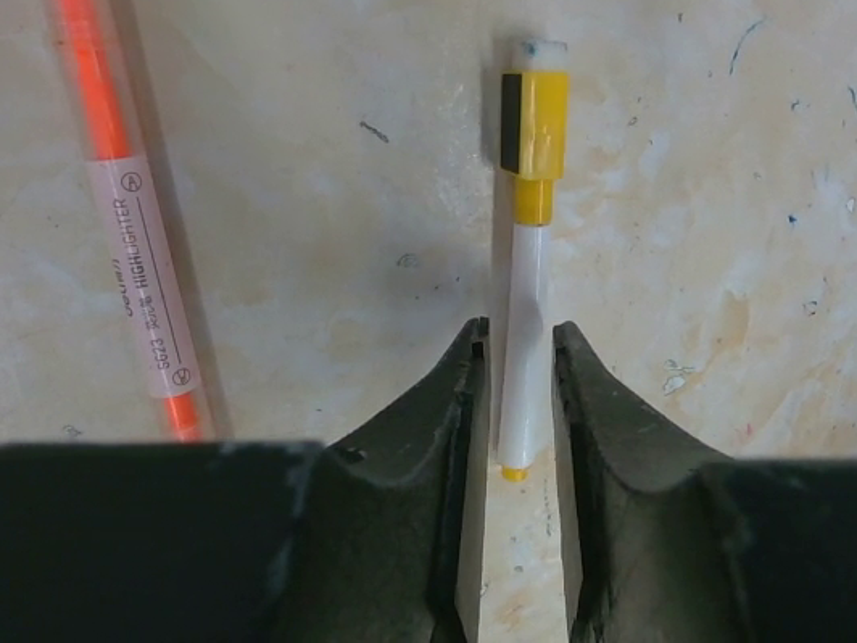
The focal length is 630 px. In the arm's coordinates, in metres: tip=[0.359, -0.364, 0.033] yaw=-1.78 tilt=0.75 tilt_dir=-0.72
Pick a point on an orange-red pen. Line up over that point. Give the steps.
Orange-red pen: at (91, 58)
Where the gripper would land: (509, 326)
Gap right in the image ≈ -0.080 m
Gap up in the image ≈ 0.063 m
Image right, in the arm's axes = (cos(yaw), sin(yaw)) = (cos(-1.78), sin(-1.78)) = (-0.208, -0.978)
Image up, in the arm's axes = (-sin(yaw), cos(yaw)) = (0.978, -0.208)
Move = gap right * image right + gap up * image up = -0.080 * (-0.208, -0.978) + 0.063 * (0.978, -0.208) = (0.078, 0.065) m
New position = tip + move = (0.359, -0.364) + (0.078, 0.065) = (0.437, -0.299) m
Length of the move = sqrt(0.078^2 + 0.065^2) = 0.102 m
Lined up before the move (within 0.02 m)? 0.102 >= 0.02, so no
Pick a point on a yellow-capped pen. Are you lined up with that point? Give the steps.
Yellow-capped pen: at (535, 87)
Where the gripper would land: (509, 326)
Gap right in the image ≈ 0.003 m
Gap up in the image ≈ 0.057 m
Image right, in the arm's axes = (cos(yaw), sin(yaw)) = (cos(-1.78), sin(-1.78)) = (-0.208, -0.978)
Image up, in the arm's axes = (-sin(yaw), cos(yaw)) = (0.978, -0.208)
Move = gap right * image right + gap up * image up = 0.003 * (-0.208, -0.978) + 0.057 * (0.978, -0.208) = (0.055, -0.015) m
New position = tip + move = (0.359, -0.364) + (0.055, -0.015) = (0.414, -0.379) m
Length of the move = sqrt(0.055^2 + (-0.015)^2) = 0.057 m
Lined up (within 0.02 m)? 0.057 >= 0.02, so no
